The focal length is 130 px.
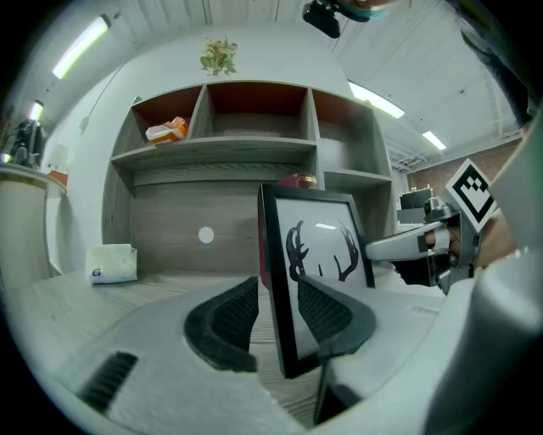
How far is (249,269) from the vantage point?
14.41 inches

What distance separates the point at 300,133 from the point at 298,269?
0.420 m

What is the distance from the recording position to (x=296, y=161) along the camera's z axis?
368mm

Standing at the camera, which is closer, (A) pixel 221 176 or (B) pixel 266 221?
(B) pixel 266 221

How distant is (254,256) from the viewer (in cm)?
37.3

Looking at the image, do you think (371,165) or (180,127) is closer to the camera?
(180,127)

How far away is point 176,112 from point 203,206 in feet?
1.220

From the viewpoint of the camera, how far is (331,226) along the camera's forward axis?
15.4cm

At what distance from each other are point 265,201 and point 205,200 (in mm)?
303

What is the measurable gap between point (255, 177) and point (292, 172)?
115mm

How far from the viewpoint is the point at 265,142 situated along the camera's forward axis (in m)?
0.266

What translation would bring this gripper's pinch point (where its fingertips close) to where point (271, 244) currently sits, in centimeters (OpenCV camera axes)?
(-1.2, -2.4, 2.1)

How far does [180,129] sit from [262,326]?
16.89 inches

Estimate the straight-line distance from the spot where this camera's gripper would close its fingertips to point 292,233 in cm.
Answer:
4.8

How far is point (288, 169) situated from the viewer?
38.5 centimetres

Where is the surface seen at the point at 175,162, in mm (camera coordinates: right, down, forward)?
(-305, -164, 318)

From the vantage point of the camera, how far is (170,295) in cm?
19.6

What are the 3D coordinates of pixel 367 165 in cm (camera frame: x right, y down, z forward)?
(34.2, -18.7, 39.3)

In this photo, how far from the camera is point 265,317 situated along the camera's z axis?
175 mm

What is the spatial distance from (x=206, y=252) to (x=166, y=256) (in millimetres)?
146

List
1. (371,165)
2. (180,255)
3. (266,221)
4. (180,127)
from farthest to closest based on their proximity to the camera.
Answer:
(371,165) > (180,255) > (180,127) > (266,221)

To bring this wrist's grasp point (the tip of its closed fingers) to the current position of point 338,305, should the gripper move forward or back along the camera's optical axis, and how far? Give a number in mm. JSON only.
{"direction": "back", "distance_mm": 52}

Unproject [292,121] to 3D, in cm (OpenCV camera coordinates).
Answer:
(6.4, -34.7, 40.8)

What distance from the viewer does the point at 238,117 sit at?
386 millimetres

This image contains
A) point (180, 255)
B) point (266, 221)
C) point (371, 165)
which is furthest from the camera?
point (371, 165)

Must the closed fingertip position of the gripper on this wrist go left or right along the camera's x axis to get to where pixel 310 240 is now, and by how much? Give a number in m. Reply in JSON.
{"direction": "right", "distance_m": 0.034}

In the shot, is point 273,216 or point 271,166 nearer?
point 273,216
